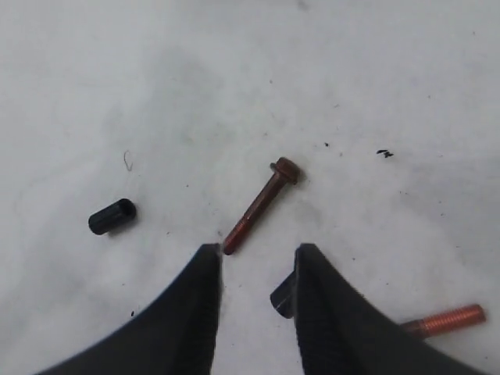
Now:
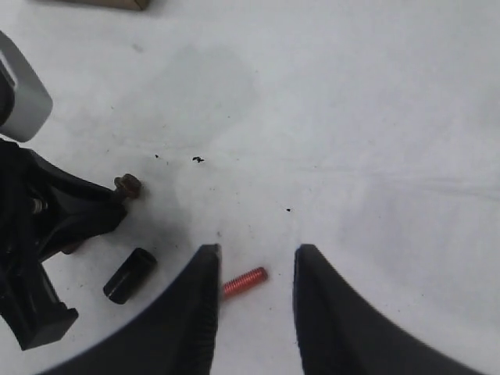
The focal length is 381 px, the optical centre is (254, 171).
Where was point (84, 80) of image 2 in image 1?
[237, 47]
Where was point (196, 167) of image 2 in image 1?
[381, 162]
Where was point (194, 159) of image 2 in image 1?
[380, 153]
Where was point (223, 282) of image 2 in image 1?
[420, 313]
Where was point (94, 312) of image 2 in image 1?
[256, 316]
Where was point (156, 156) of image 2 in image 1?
[326, 144]
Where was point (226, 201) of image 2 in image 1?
[423, 210]
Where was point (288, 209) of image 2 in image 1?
out of view
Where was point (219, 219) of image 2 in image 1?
[414, 233]
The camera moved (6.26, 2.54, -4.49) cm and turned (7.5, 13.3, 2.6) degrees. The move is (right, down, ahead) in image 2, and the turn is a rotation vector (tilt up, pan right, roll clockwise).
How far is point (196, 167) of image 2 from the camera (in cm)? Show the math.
In image 1: (381, 162)
Lens distortion: small
Corrected for the turn = (381, 162) rotated by (-7.5, -13.3, -2.6) degrees = (289, 208)
Disparity in x = 289 - 196 = 93 px
Pixels from centre = 289 - 254 = 35 px
Depth = (focal length · move right - pixels from centre · move ahead) / disparity = (381 · 6.26 - 35 · (-4.49)) / 93 = (2385.06 - (-157.15)) / 93 = 2542.21 / 93 = 27.3 cm
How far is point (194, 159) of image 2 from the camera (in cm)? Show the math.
In image 1: (380, 153)
Lens distortion: small
Corrected for the turn = (380, 153) rotated by (-7.5, -13.3, -2.6) degrees = (288, 199)
Disparity in x = 288 - 194 = 94 px
Pixels from centre = 288 - 254 = 34 px
Depth = (focal length · move right - pixels from centre · move ahead) / disparity = (381 · 6.26 - 34 · (-4.49)) / 94 = (2385.06 - (-152.66)) / 94 = 2537.72 / 94 = 27.0 cm
